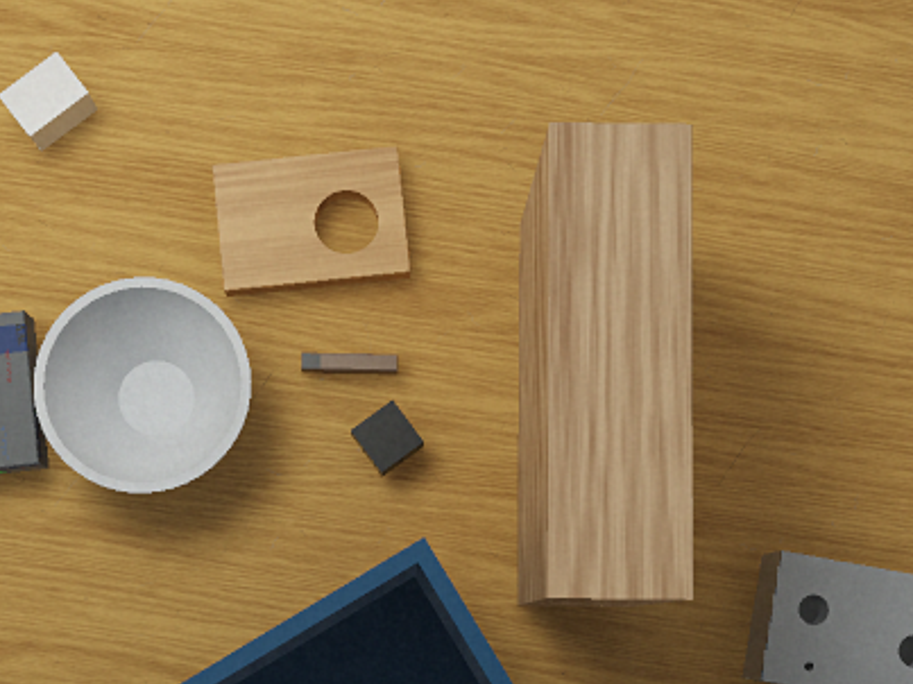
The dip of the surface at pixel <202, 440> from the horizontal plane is 61 deg.
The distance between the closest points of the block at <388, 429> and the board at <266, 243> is 6.8 centimetres.
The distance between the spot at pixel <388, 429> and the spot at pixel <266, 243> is 12.0 centimetres.
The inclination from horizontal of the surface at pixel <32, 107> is 0 deg.
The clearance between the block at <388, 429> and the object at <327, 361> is 1.7 centimetres.
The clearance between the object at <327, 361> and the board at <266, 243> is 3.6 centimetres.
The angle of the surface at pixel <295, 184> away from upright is 90 deg.
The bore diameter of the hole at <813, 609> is 1.5 centimetres.
